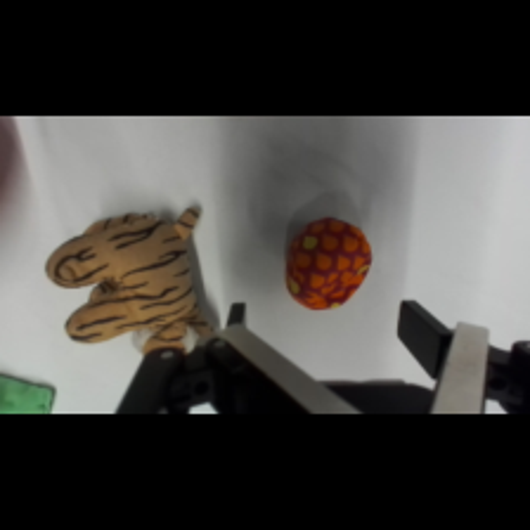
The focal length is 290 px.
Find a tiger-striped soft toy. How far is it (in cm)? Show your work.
Position in the image: (138, 266)
Edge pixels: (120, 219), (133, 329)
Apparent size = √((133 − 120)² + (329 − 219)²) = 111 px
Physical size ≈ 7.3 cm
Distance from the camera = focal length × physical size / apparent size = 290 × 7.3 / 111 = 19.1 cm
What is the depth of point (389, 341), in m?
0.26
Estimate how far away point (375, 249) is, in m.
0.24
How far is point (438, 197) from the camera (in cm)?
22.9
